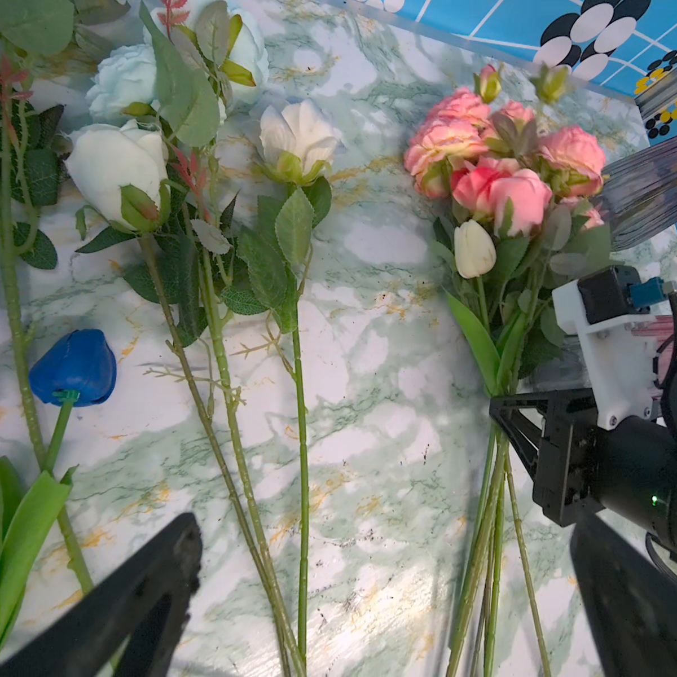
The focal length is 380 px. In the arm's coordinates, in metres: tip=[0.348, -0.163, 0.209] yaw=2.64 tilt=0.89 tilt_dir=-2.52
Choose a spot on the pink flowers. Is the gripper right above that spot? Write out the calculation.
Pink flowers: pixel (504, 158)
Spot straight below the gripper: (252, 481)
Gap right in the image ≈ 0.190 m
Gap up in the image ≈ 0.257 m
Image right, in the arm's axes = (cos(yaw), sin(yaw)) = (cos(2.64), sin(2.64)) = (-0.877, 0.481)
Image up, in the arm's axes = (-sin(yaw), cos(yaw)) = (-0.481, -0.877)
Move = gap right × image right + gap up × image up = 0.190 × (-0.877, 0.481) + 0.257 × (-0.481, -0.877) = (-0.290, -0.134) m
Target = tip + move = (0.348, -0.163) + (-0.290, -0.134) = (0.058, -0.297) m
Length of the move = √((-0.290)² + (-0.134)²) = 0.319 m
Lined up (within 0.02 m)? 0.319 ≥ 0.02, so no
